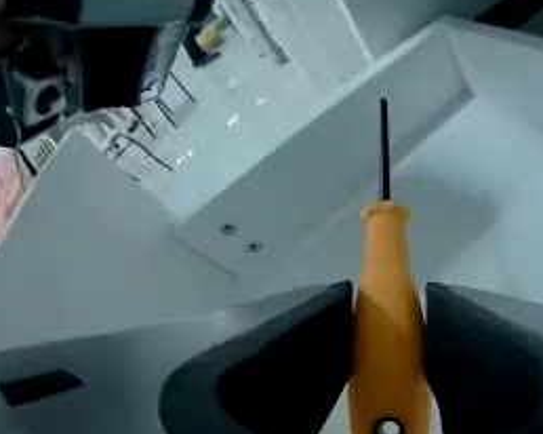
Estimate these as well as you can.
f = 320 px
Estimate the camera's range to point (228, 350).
I'd say 3.0 inches.
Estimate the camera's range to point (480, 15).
I'd say 8.8 inches.
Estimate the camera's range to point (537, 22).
I'd say 9.0 inches.
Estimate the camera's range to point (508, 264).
I'd say 6.3 inches.
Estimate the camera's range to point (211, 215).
I'd say 10.6 inches.
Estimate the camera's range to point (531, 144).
I'd say 7.0 inches.
